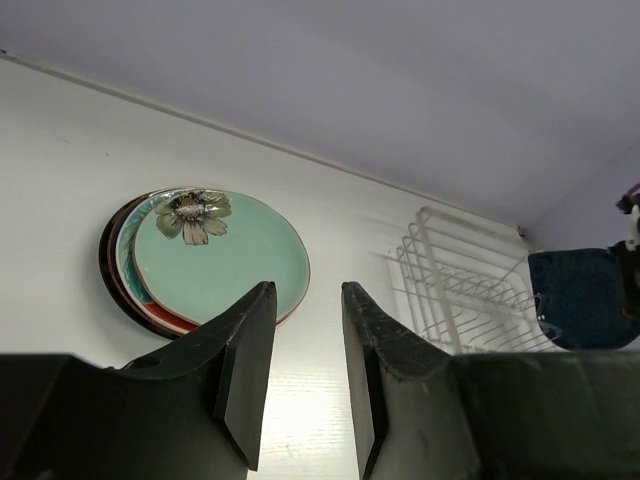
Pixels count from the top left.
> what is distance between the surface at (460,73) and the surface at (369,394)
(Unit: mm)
They're about 750 mm apart.
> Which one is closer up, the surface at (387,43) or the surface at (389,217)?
The surface at (387,43) is in front.
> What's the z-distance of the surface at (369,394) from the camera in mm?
That's 71 mm.
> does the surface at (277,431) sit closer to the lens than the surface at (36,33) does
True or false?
true
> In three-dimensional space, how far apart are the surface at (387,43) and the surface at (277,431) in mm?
Around 598 mm.
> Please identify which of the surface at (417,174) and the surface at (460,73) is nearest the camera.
It looks like the surface at (460,73) is nearer.
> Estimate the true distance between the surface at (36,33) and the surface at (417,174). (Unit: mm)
That's roughly 715 mm.
